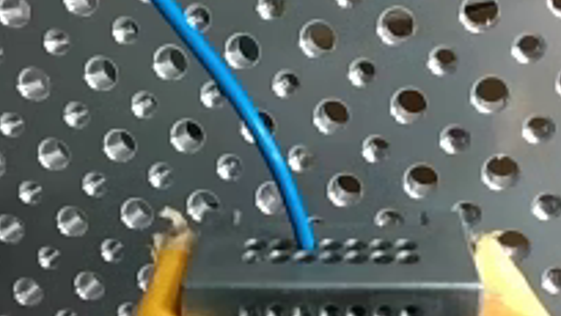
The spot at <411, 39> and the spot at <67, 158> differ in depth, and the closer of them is the spot at <411, 39>.
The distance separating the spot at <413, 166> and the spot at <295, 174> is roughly 3.1 cm.
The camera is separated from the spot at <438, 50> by 20.3 cm.
